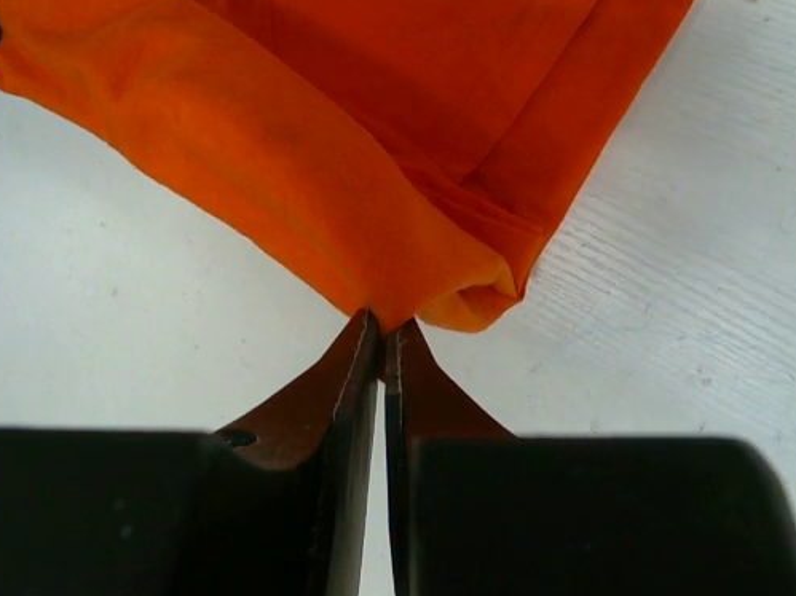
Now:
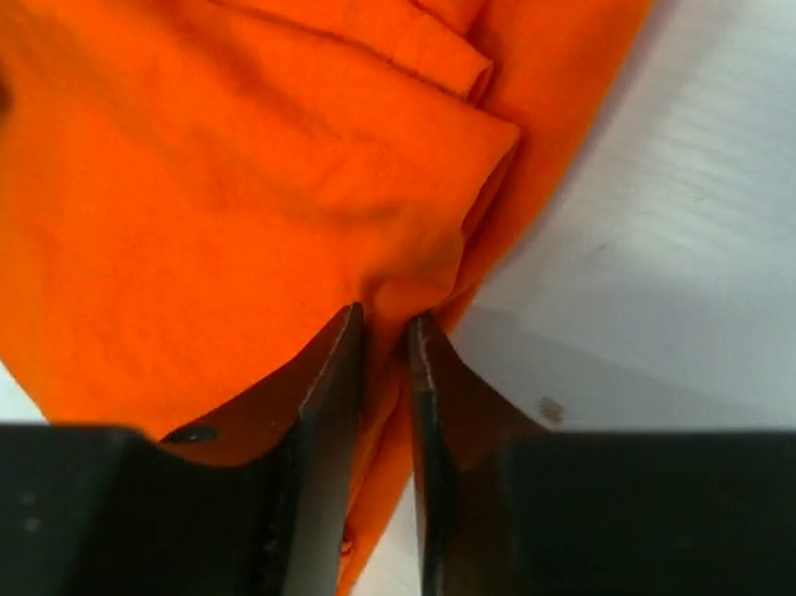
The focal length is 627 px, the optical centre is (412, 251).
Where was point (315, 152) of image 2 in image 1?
out of view
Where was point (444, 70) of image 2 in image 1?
out of view
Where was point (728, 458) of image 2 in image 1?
on the gripper
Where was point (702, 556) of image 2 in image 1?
on the gripper
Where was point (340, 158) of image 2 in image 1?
out of view
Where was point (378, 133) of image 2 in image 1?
out of view
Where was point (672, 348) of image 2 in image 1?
out of view
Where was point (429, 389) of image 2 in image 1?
on the gripper
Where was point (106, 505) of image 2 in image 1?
on the gripper
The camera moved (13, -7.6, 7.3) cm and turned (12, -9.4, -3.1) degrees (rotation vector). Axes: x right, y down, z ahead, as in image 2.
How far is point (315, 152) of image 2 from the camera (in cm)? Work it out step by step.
In image 1: out of view, so can't triangulate
Depth by eye: about 13.8 cm
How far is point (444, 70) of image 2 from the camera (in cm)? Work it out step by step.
In image 1: out of view, so can't triangulate
Depth by eye: about 13.0 cm
